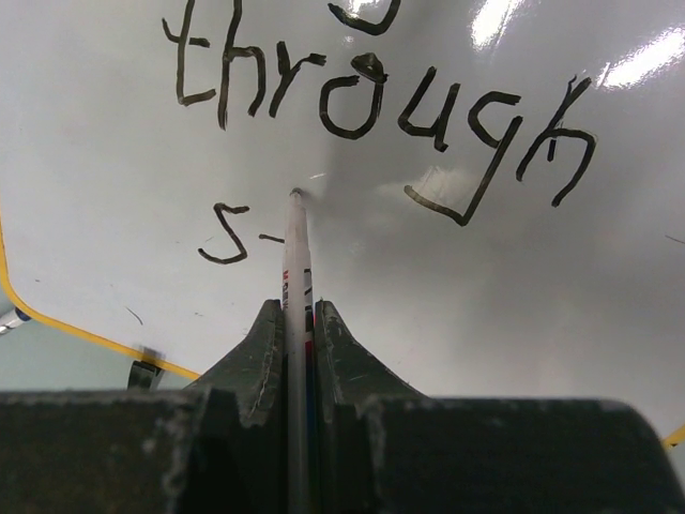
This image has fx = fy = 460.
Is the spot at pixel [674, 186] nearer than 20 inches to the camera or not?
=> yes
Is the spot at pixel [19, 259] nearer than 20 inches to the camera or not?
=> yes
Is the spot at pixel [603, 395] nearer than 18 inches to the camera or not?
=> yes
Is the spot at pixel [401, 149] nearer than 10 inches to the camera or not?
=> yes
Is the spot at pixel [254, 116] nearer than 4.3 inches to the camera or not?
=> no
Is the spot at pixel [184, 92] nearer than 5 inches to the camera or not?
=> no
